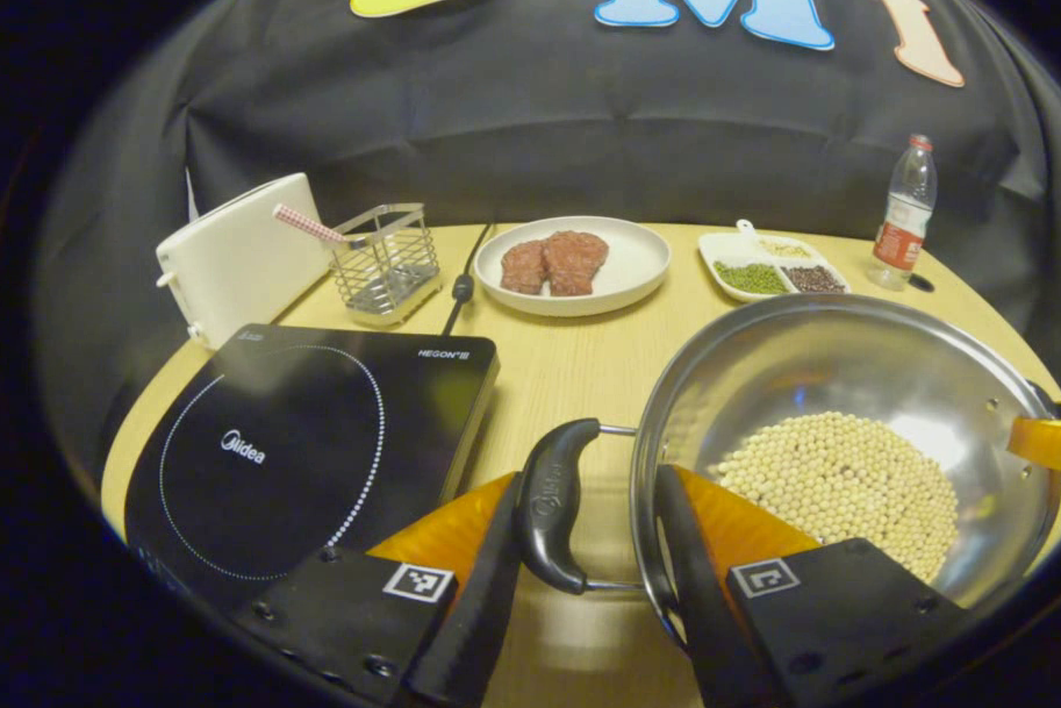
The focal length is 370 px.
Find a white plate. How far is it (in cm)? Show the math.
Pixel: (635, 269)
Endpoints: (474, 266), (667, 266)
Apparent span = 667 - 474 = 193 px
True span: about 21.7 cm
Depth = focal length * true span / apparent span = 370 * 21.7 / 193 = 41.6 cm
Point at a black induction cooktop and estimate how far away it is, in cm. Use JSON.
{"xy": [309, 447], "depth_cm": 15.5}
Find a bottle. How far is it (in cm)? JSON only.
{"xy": [888, 278], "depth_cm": 35.5}
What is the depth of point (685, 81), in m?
0.390
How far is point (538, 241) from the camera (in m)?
0.451
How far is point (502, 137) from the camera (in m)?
0.475
